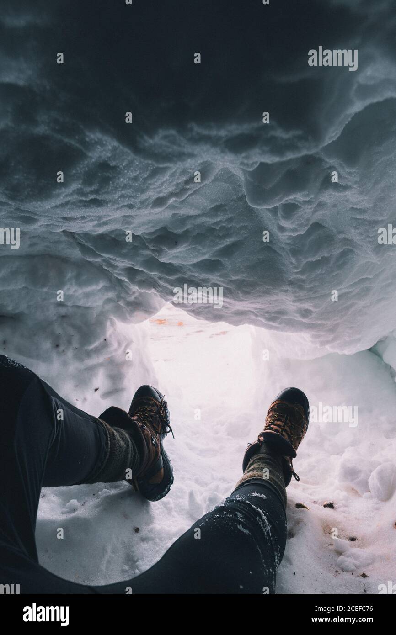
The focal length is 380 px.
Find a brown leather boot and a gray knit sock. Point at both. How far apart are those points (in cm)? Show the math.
Brown leather boot: at (146, 440), depth ≈ 91.2 cm
Gray knit sock: at (266, 470), depth ≈ 87.3 cm
Gap across the image ≈ 28.4 cm
Depth gap = 91.2 - 87.3 = 3.9 cm
Total distance = √(gap across the image² + depth gap²) = √(28.4² + 3.9²) = 28.7 cm
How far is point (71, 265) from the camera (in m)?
0.99
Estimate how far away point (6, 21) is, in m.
0.47
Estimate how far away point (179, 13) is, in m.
0.49
